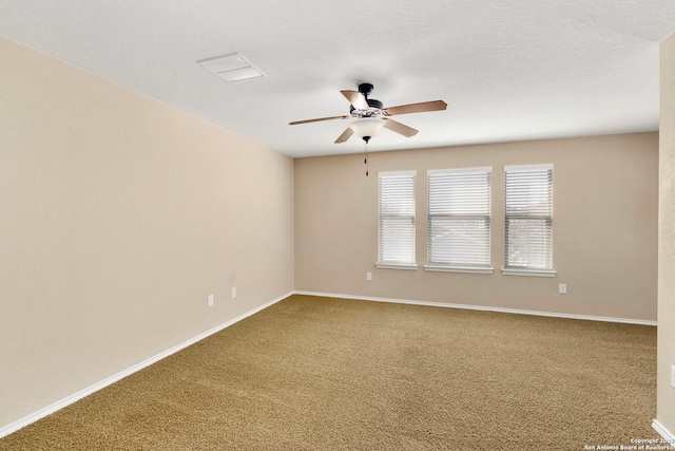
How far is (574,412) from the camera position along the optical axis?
7.44 feet

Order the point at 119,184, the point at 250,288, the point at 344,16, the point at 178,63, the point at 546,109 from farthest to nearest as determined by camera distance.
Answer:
the point at 250,288, the point at 546,109, the point at 119,184, the point at 178,63, the point at 344,16

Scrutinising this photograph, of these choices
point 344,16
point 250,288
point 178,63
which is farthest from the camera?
point 250,288

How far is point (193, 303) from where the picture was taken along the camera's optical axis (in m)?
3.62

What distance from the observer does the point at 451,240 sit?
504 cm

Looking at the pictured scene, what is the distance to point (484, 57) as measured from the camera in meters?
2.26

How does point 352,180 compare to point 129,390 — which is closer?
point 129,390

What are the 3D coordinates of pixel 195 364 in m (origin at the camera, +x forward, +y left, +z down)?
(3.02, 1.32, 1.29)

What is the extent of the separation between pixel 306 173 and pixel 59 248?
3.87m

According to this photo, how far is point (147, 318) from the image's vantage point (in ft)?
10.0

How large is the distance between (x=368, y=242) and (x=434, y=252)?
1.06 meters

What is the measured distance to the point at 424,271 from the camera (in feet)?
16.9

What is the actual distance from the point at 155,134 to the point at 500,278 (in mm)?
4735

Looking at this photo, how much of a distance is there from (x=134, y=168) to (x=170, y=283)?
3.85 ft

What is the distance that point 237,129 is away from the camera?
159 inches

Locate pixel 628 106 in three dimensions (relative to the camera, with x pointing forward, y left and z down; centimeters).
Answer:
(318, -284, -116)

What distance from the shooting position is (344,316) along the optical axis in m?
4.53

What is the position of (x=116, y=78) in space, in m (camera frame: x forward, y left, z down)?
(2.62, 1.78, -1.18)

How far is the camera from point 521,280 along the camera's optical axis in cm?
468

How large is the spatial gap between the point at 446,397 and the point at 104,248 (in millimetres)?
2955

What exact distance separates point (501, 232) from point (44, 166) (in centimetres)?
511

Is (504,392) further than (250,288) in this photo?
No

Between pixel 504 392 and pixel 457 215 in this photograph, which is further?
pixel 457 215
